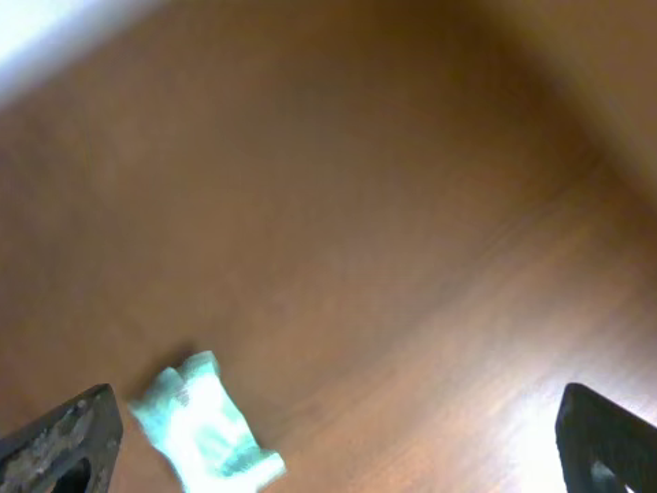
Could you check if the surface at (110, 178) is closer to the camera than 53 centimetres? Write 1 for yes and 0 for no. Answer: 1
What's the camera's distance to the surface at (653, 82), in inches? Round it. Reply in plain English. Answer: Measured from the camera, the surface at (653, 82) is 14 inches away.
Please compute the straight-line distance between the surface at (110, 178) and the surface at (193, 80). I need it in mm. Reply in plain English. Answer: From the surface at (110, 178) to the surface at (193, 80) it is 119 millimetres.
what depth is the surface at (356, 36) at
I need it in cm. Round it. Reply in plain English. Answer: The range from the camera to the surface at (356, 36) is 42 centimetres.
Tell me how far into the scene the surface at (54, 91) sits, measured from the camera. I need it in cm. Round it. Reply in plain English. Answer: The surface at (54, 91) appears at a camera distance of 42 centimetres.
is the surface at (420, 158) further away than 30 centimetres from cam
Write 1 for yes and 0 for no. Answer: 1
